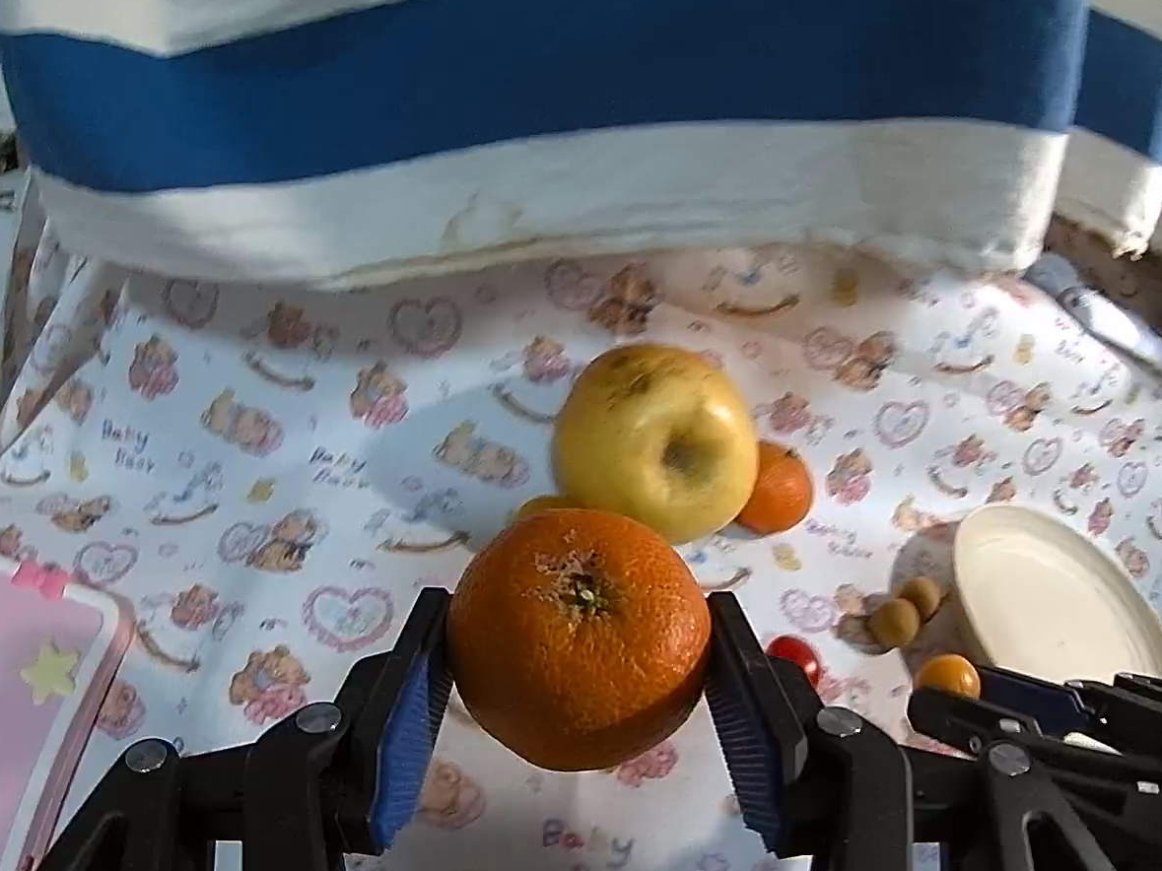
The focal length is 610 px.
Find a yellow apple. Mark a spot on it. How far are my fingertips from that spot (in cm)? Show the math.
Where the fingertips would meet: at (570, 604), depth ~ 13.1 cm
Yellow apple: at (653, 435), depth ~ 23.1 cm
Ahead = object depth - fingertip depth = 23.1 - 13.1 = 10.0 cm
Right of the fingertips ~ 3.2 cm
Down from the fingertips ~ -3.9 cm
Total distance = sqrt(ahead**2 + right**2 + down**2) = sqrt(10.0**2 + 3.2**2 + (-3.9)**2) = 11.2 cm
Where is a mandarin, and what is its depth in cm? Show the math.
Location: (785, 489)
Opposite edges: (767, 533), (791, 450)
Size in pixels = sqrt((791 - 767)**2 + (533 - 450)**2) = 86 px
Actual size ~ 4.3 cm
Depth = focal length * actual size / size in pixels = 610 * 4.3 / 86 = 30.5 cm
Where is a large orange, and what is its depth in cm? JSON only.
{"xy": [577, 623], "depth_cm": 9.5}
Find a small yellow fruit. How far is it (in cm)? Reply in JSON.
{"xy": [895, 623], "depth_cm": 23.7}
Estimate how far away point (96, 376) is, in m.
0.266
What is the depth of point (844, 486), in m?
0.327
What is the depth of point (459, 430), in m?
0.304
